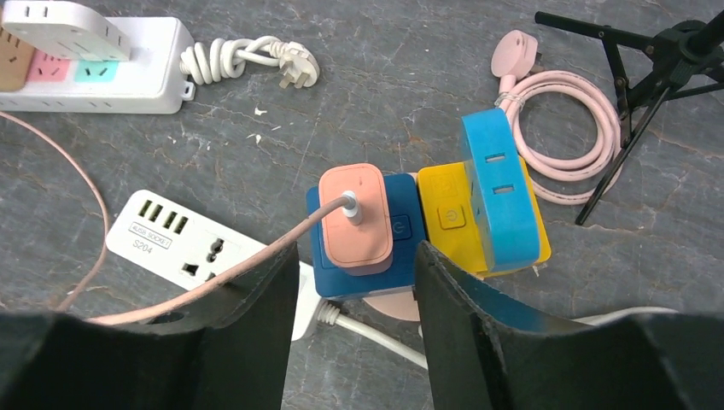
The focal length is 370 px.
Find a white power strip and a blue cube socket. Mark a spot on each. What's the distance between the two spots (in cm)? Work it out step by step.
White power strip: at (169, 239), depth ≈ 25.5 cm
Blue cube socket: at (504, 213), depth ≈ 13.2 cm
Difference across the image ≈ 18.5 cm
Depth difference = 25.5 − 13.2 = 12.3 cm
Distance = √(difference across the image² + depth difference²) = √(18.5² + 12.3²) = 22.2 cm
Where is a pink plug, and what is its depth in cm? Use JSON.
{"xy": [514, 55], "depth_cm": 28.2}
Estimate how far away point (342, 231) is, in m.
0.15
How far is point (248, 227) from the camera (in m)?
0.28
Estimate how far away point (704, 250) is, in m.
0.26
